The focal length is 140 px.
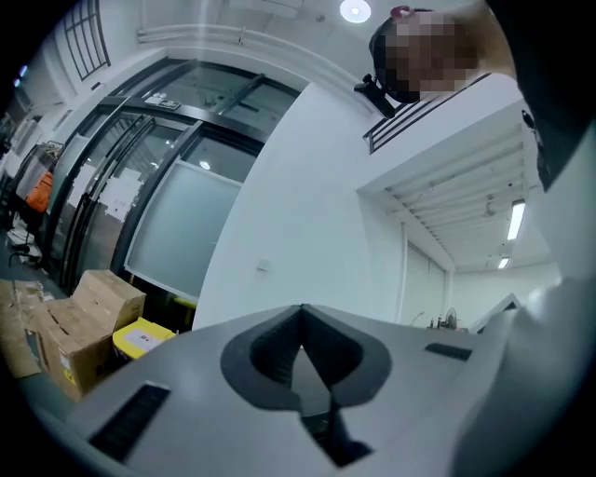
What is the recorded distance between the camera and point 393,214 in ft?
5.965

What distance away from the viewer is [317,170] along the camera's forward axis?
4.342ft

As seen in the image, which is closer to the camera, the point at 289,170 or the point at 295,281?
the point at 295,281

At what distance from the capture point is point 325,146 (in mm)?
1443

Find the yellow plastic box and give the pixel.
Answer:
(154, 332)

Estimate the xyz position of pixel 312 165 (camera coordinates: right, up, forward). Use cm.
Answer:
(13.0, 72.3, 131.2)

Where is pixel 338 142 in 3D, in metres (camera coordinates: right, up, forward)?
(0.502, 1.228, 1.568)

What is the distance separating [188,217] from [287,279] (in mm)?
1027

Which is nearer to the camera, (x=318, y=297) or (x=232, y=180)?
(x=318, y=297)

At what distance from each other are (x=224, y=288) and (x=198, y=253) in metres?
0.471

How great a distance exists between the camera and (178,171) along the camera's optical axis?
1.056 meters

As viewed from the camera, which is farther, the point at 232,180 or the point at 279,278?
the point at 232,180

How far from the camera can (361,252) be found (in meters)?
1.395

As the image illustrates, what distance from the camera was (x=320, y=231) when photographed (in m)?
1.221

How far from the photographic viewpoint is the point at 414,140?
0.873m

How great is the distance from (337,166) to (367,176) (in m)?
0.352

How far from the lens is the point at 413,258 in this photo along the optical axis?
218.4 cm

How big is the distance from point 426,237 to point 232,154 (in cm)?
341.8
